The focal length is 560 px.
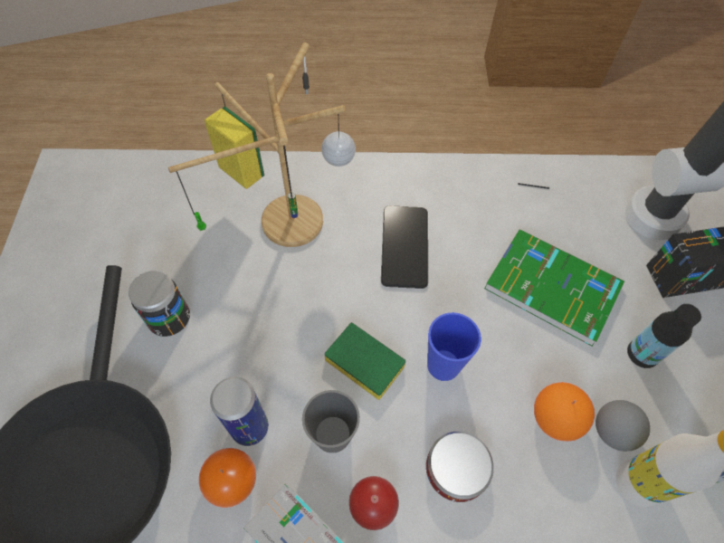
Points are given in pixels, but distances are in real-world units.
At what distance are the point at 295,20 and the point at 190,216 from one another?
80.14 inches

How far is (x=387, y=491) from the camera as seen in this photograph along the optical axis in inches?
26.98

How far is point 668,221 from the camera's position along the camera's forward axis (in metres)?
0.92

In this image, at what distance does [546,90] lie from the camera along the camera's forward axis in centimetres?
244.7

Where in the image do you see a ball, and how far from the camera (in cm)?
(623, 425), 72.2 cm

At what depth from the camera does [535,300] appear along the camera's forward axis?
2.832ft

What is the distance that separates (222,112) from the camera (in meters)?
0.82

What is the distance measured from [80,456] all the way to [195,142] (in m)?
1.72

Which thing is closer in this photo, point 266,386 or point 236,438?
point 236,438

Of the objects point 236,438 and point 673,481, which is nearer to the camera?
point 673,481

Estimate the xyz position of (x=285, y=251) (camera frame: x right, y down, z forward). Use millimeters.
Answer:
(-126, -34, 923)

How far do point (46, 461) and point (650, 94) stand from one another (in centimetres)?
259.8

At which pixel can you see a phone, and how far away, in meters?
(404, 247), 0.921 meters

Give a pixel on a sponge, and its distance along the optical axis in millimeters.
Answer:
(233, 136), 800 millimeters

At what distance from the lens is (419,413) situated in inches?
31.09

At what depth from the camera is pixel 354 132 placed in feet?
7.56

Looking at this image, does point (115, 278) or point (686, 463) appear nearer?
point (686, 463)

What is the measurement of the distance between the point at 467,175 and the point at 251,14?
2.10m

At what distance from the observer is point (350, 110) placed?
2368 mm

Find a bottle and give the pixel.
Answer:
(663, 336)

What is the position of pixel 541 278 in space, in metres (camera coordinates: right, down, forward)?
(0.283, 0.011, 0.884)
